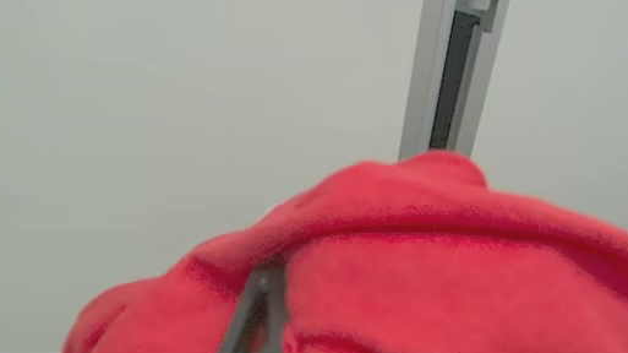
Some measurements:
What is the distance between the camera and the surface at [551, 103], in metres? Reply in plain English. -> Maybe 0.620 m.
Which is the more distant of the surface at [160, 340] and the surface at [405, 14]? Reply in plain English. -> It's the surface at [405, 14].
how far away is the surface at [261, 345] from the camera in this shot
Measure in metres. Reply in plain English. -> The depth is 0.082 m.
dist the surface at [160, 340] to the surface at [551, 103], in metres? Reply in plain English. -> My estimate is 0.598 m.
